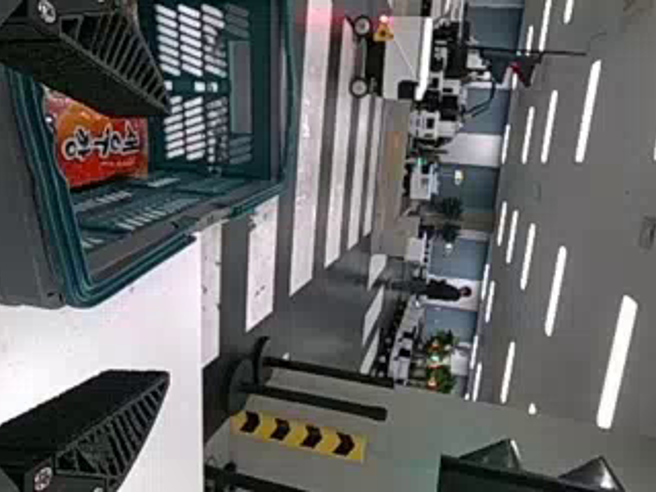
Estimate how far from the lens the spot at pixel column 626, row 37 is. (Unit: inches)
183
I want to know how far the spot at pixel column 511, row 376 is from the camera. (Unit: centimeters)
800
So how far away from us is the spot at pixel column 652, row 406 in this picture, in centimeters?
310
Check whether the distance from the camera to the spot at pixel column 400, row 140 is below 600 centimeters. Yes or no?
no
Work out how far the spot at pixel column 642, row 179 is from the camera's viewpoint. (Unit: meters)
3.79
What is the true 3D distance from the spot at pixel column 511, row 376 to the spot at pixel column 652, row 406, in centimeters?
515
